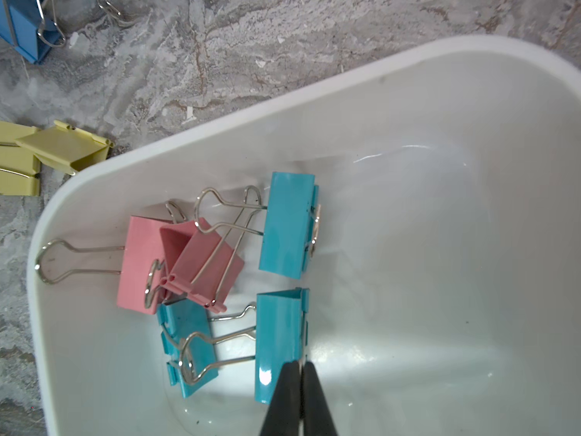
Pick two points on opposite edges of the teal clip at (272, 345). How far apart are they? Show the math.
True size ~ 2.6 cm
Opposite edges: (255, 344), (303, 347)
Size in the image = sqrt((303 - 255)**2 + (347 - 344)**2) = 48 px
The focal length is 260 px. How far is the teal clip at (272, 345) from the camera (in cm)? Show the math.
Distance = focal length * true size / size in the image = 260 * 2.6 / 48 = 14.1 cm
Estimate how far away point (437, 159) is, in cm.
15.2
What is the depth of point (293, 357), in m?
0.131
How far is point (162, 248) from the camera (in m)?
0.134
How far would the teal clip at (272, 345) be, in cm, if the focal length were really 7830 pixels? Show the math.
Distance = focal length * true size / size in the image = 7830 * 2.6 / 48 = 424.1 cm
